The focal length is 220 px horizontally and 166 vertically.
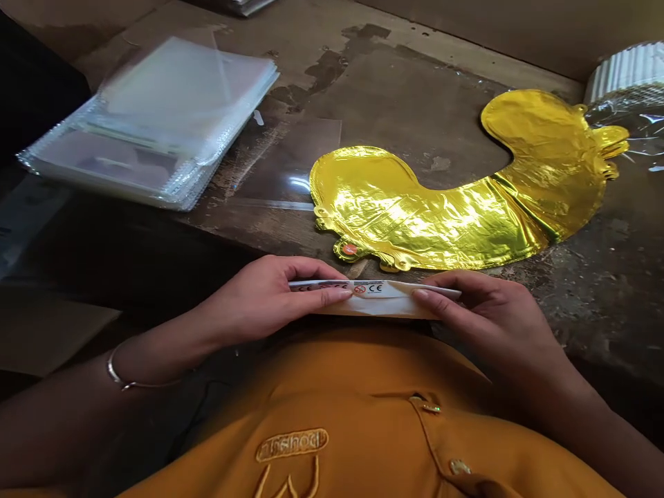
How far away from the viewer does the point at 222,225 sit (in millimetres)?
252

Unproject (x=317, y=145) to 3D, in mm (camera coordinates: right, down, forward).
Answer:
(-19, -182, 293)

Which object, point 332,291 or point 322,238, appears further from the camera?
point 322,238

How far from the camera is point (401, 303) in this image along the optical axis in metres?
0.20

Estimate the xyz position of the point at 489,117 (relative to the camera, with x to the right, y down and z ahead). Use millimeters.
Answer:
(230, -255, 308)

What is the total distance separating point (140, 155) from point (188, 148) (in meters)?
0.05

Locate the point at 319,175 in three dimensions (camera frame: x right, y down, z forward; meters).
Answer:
(-0.014, -0.117, 0.267)

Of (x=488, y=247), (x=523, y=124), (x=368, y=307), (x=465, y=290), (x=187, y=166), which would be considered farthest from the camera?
(x=523, y=124)

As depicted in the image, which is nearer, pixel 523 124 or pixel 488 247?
pixel 488 247

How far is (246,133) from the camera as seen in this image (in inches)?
11.30

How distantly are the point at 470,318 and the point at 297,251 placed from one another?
0.594ft

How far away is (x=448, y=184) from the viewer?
286mm

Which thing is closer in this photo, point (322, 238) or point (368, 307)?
point (368, 307)

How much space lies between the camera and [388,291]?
194 mm

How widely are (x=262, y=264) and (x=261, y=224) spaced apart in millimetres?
100

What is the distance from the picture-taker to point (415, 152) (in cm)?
29.6

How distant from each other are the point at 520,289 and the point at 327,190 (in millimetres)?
225

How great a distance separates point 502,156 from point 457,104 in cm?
13.2

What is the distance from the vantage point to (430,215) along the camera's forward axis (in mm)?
265

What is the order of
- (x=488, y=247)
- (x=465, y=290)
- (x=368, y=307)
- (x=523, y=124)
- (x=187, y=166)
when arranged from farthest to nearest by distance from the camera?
(x=523, y=124) > (x=488, y=247) > (x=187, y=166) > (x=368, y=307) > (x=465, y=290)

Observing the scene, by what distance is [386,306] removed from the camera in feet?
0.65

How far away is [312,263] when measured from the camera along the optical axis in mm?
187

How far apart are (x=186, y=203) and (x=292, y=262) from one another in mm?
159
